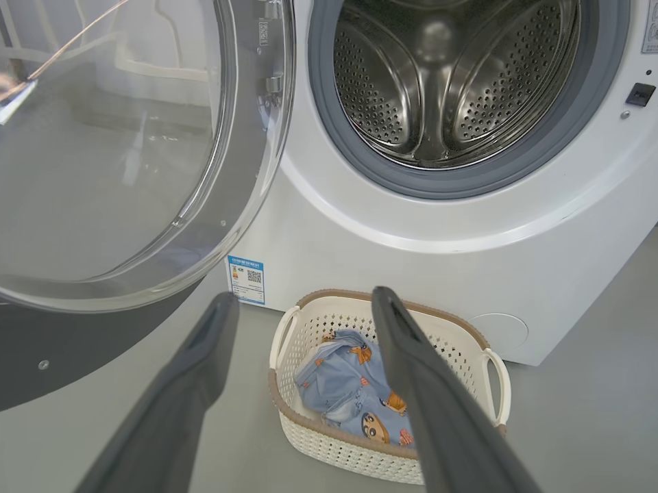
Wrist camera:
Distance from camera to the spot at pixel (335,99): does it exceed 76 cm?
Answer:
Nope
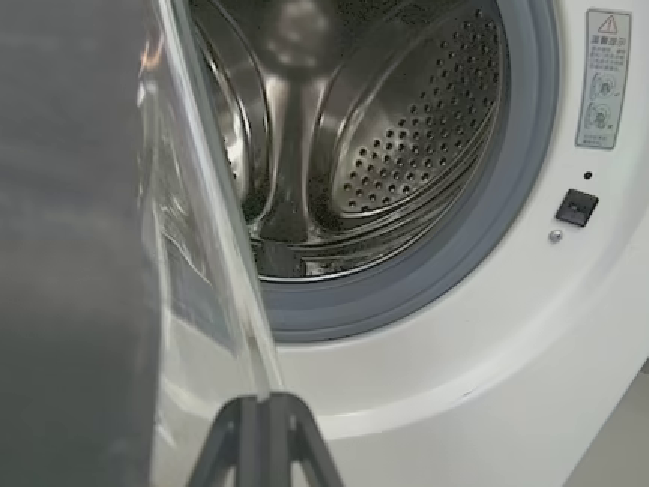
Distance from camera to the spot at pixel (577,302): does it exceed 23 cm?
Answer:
Yep
